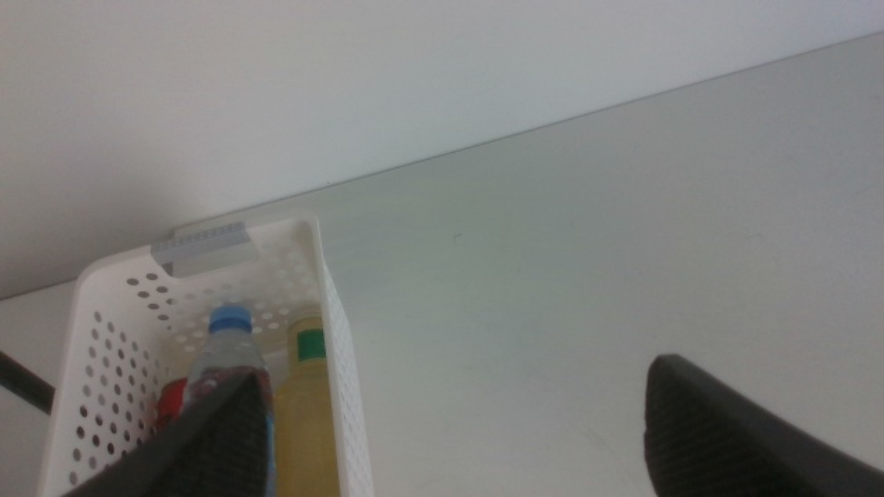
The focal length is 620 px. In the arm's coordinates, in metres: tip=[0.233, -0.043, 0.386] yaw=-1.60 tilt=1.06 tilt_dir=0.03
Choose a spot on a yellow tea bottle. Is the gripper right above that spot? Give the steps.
Yellow tea bottle: pixel (307, 401)
Spot straight below the gripper: below the image
Error right in the image ~ -0.145 m
Error up in the image ~ 0.163 m
Image right, in the arm's axes = (cos(yaw), sin(yaw)) = (cos(-1.60), sin(-1.60)) = (-0.029, -1.000)
Image up, in the arm's axes = (-sin(yaw), cos(yaw)) = (1.000, -0.029)
Move = error right * image right + error up * image up = -0.145 * (-0.029, -1.000) + 0.163 * (1.000, -0.029) = (0.167, 0.140) m
Target = tip + move = (0.233, -0.043) + (0.167, 0.140) = (0.400, 0.097) m
Length of the move = sqrt(0.167**2 + 0.140**2) = 0.218 m
Lined up (within 0.02 m)? 0.218 >= 0.02, so no
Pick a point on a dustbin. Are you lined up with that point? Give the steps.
Dustbin: pixel (339, 359)
Spot straight below the gripper: below the image
Error right in the image ~ -0.103 m
Error up in the image ~ 0.159 m
Image right, in the arm's axes = (cos(yaw), sin(yaw)) = (cos(-1.60), sin(-1.60)) = (-0.029, -1.000)
Image up, in the arm's axes = (-sin(yaw), cos(yaw)) = (1.000, -0.029)
Move = error right * image right + error up * image up = -0.103 * (-0.029, -1.000) + 0.159 * (1.000, -0.029) = (0.162, 0.098) m
Target = tip + move = (0.233, -0.043) + (0.162, 0.098) = (0.395, 0.055) m
Length of the move = sqrt(0.162**2 + 0.098**2) = 0.189 m
Lined up (within 0.02 m)? 0.189 >= 0.02, so no
